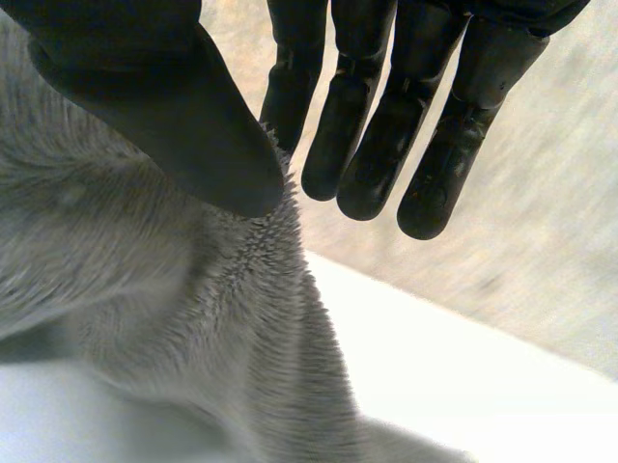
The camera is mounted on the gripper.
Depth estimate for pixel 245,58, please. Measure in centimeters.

About 74.9 centimeters.

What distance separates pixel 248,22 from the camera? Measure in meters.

That's 0.731 meters.

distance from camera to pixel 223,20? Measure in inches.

29.4 inches.

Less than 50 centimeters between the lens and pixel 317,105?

no

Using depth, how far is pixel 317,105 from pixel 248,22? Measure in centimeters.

Looks like 22.7 centimeters.

